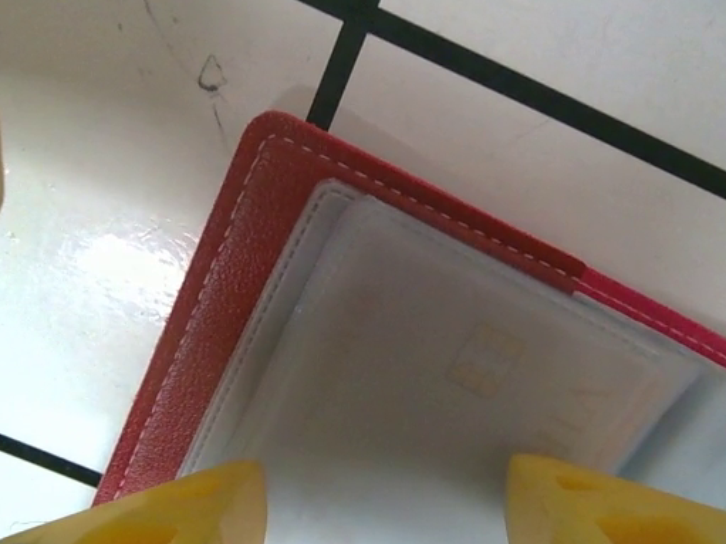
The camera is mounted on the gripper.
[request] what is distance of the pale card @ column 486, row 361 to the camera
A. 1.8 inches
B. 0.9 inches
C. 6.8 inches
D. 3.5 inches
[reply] D
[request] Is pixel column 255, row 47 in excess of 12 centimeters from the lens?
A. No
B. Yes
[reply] A
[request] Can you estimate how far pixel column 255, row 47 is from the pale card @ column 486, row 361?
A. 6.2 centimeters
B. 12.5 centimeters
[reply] A
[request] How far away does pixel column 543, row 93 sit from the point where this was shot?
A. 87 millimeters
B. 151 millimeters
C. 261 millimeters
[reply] A
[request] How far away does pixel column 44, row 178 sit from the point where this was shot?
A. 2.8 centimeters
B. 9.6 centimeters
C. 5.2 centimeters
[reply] B
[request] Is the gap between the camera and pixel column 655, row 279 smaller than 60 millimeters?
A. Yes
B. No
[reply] B
